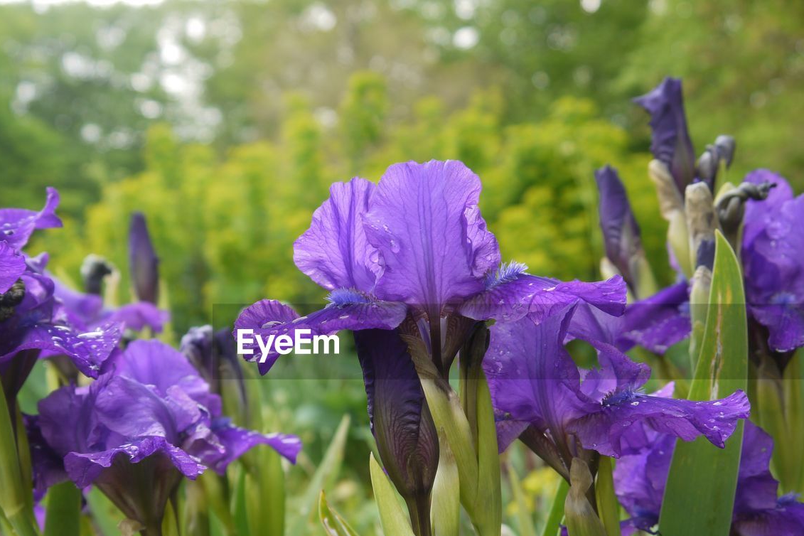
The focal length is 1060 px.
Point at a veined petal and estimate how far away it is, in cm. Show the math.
Position in the image: (429, 234)
Endpoints: (422, 165), (438, 312)
Size in the image = sqrt((438 - 422)^2 + (312 - 165)^2) = 148 px
True size: about 3.0 cm
Distance = focal length * true size / size in the image = 1060 * 3.0 / 148 = 21.5 cm
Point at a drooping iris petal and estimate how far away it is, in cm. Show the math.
Position in the image: (655, 416)
Endpoints: (567, 426), (749, 412)
Size in the image = sqrt((749 - 567)^2 + (426 - 412)^2) = 183 px
True size: about 3.8 cm
Distance = focal length * true size / size in the image = 1060 * 3.8 / 183 = 22.0 cm
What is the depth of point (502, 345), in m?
0.233
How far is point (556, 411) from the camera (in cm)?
23.0
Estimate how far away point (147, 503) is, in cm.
26.2
